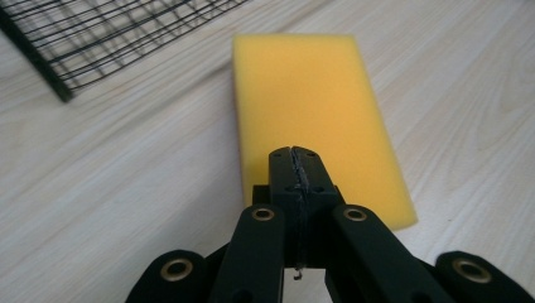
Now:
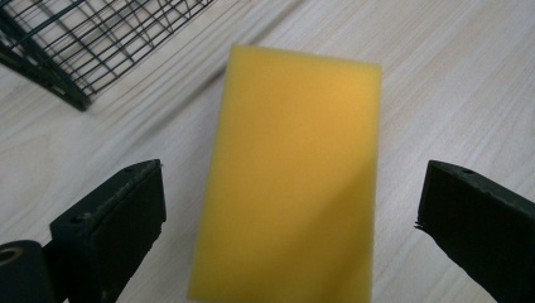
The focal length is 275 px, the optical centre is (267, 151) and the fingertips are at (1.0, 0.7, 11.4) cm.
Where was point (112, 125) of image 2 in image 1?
[91, 118]
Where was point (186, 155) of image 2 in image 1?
[170, 142]
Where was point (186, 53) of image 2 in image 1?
[173, 63]
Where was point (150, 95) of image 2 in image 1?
[133, 95]
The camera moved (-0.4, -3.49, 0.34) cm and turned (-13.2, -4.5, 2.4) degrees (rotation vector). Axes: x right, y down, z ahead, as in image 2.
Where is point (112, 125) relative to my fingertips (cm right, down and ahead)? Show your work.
In image 1: (91, 118)
Lens distortion: small
Without the rotation = (91, 118) rotated by (13.2, 4.5, -2.4) degrees = (109, 61)
Shift in y = 61 - 125 = -64 px
Pixels from centre = 61 - 151 = -90 px
Depth = (focal length × move down - pixels from centre × move ahead) / shift = (275 × (-3.49) - (-90) × 0.34) / (-64) = (-959.75 - (-30.6)) / (-64) = -929.15 / (-64) = 14.5 cm
Right of the camera = (x - centre x) × depth / focal length = (112 - 267) × 14.5 / 275 = -8.2 cm
Down from the camera = (y - centre y) × depth / focal length = (125 - 151) × 14.5 / 275 = -1.4 cm
Offset = (right, down, depth) - fingertips = (-8.2, -1.4, 14.5) - (1.0, 0.7, 11.4) = (-9.2, -2.1, 3.1) cm
Between the fingers? no
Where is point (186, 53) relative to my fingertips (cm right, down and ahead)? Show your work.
In image 1: (173, 63)
Lens distortion: small
Without the rotation = (173, 63) rotated by (13.2, 4.5, -2.4) degrees = (183, -6)
Shift in y = -6 - 53 = -59 px
Pixels from centre = -6 - 151 = -157 px
Depth = (focal length × move down - pixels from centre × move ahead) / shift = (275 × (-3.49) - (-157) × 0.34) / (-59) = (-959.75 - (-53.38)) / (-59) = -906.37 / (-59) = 15.4 cm
Right of the camera = (x - centre x) × depth / focal length = (186 - 267) × 15.4 / 275 = -4.5 cm
Down from the camera = (y - centre y) × depth / focal length = (53 - 151) × 15.4 / 275 = -5.5 cm
Offset = (right, down, depth) - fingertips = (-4.5, -5.5, 15.4) - (1.0, 0.7, 11.4) = (-5.5, -6.2, 4.0) cm
Between the fingers? no
